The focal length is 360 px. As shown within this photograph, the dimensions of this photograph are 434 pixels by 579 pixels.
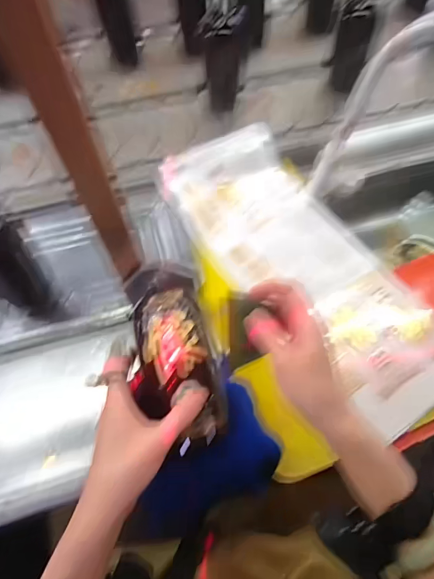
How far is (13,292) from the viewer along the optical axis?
0.506m

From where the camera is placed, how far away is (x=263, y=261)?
57.2 cm

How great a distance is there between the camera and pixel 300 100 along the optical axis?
2.480ft

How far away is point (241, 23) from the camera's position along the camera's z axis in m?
0.626

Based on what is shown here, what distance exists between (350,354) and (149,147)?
20.65 inches

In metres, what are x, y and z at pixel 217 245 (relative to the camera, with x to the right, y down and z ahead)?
(0.002, -0.072, 0.591)

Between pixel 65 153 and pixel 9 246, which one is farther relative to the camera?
pixel 9 246

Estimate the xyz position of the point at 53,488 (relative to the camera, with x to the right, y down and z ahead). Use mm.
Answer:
(-190, 232, 437)

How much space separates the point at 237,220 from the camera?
0.619 metres

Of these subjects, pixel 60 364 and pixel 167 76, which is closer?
pixel 60 364

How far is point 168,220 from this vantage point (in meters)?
0.627

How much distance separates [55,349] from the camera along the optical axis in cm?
52.1

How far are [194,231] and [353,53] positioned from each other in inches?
18.83

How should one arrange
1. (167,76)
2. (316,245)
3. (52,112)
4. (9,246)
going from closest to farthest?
(52,112)
(9,246)
(316,245)
(167,76)

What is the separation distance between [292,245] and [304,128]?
0.286 meters

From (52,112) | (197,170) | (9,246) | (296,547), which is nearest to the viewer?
(52,112)

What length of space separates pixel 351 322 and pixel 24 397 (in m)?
0.453

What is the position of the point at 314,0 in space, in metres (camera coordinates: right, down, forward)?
(0.232, -0.685, 0.841)

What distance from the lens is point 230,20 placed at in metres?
0.624

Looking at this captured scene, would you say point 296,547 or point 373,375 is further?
point 373,375

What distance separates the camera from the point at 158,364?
0.375m

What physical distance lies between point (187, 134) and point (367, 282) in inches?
17.90
